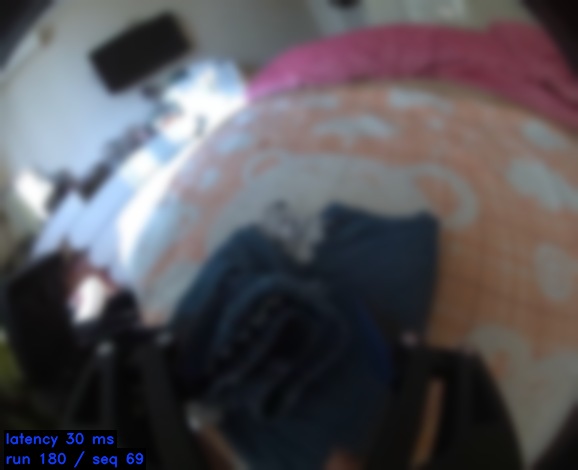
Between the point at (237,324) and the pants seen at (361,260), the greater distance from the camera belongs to the pants seen at (361,260).
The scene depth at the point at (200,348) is 7.8 centimetres.
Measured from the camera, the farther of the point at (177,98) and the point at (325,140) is the point at (177,98).
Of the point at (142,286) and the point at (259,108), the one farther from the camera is the point at (259,108).
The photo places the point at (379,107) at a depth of 37.1 centimetres.
